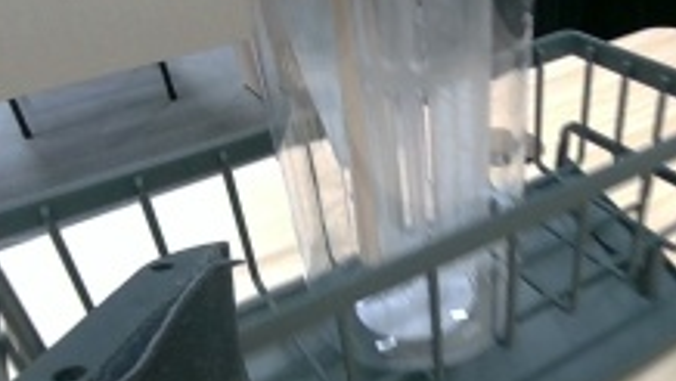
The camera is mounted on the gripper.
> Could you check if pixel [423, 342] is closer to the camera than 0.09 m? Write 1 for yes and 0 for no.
0
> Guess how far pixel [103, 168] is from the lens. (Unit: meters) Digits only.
1.8
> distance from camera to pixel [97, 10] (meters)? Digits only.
1.4
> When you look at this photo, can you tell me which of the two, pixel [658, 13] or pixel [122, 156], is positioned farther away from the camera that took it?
pixel [122, 156]
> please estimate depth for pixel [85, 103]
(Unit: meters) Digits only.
2.2
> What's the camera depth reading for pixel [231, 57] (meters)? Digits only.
2.4
